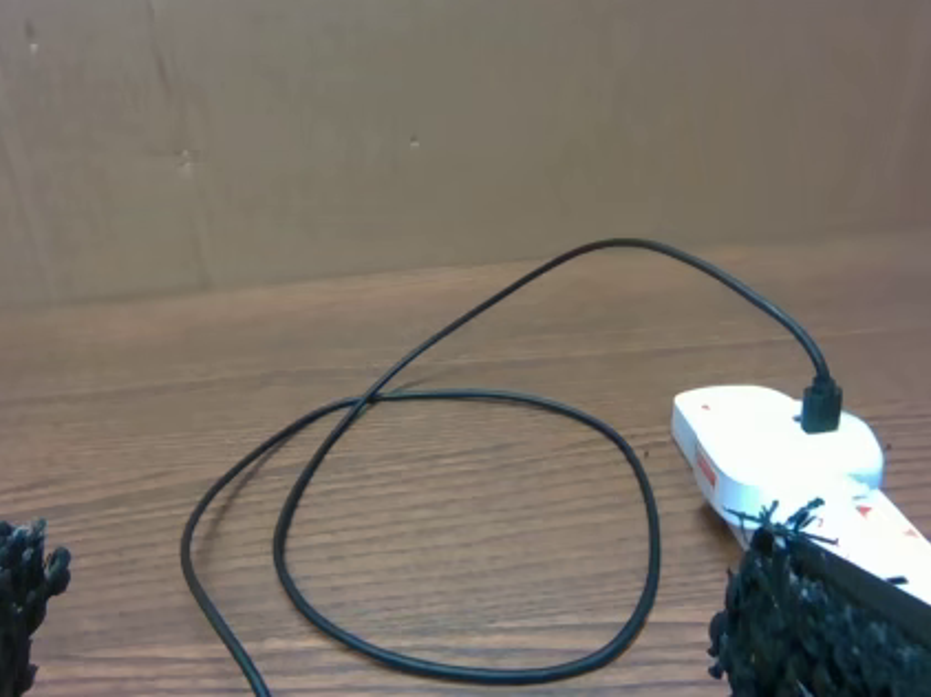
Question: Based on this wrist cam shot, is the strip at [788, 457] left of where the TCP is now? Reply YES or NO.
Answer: NO.

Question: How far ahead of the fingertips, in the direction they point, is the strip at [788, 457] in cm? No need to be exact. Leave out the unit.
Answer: 17

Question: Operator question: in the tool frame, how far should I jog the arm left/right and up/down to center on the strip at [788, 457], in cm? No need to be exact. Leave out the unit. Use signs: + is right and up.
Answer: [16, -11]

